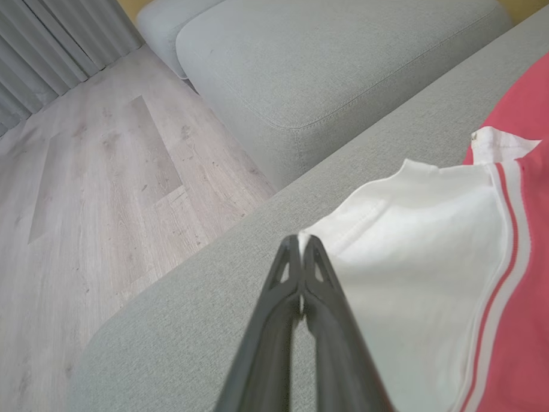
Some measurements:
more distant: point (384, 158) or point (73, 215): Point (73, 215)
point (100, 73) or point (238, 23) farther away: Point (100, 73)
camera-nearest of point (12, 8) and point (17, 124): Point (12, 8)
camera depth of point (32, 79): 2.82m
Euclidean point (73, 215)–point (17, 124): 2.39m
